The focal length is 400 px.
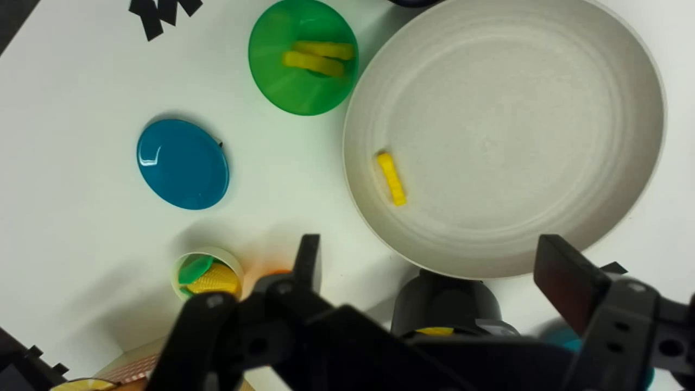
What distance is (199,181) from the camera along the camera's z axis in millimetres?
405

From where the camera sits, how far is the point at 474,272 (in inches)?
15.32

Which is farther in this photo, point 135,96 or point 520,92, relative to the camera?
point 135,96

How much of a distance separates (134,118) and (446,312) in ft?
1.159

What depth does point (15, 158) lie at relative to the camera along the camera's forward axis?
1.432 feet

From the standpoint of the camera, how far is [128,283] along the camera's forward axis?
492 mm

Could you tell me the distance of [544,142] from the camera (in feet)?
1.128

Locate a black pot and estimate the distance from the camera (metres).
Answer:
(445, 299), 0.373 metres

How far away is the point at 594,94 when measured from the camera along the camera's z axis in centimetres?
32.2

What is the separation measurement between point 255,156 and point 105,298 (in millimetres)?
299

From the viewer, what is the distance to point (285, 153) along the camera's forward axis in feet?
1.275

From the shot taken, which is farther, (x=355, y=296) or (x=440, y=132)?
(x=355, y=296)

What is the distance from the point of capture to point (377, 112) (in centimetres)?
34.9

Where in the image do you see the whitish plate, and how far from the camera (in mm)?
[516, 136], 346 mm

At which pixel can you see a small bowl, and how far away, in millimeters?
(228, 257), 423 millimeters

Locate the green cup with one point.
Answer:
[277, 87]

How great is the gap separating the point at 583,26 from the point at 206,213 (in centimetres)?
38.3

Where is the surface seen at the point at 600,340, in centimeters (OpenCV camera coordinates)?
(5.5, 3.1, 8.7)

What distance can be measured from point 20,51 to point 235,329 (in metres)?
0.433

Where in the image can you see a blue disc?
(184, 165)

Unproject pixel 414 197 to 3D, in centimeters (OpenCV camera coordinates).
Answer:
(6.2, 0.1, 38.2)

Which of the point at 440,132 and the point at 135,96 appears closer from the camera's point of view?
the point at 440,132
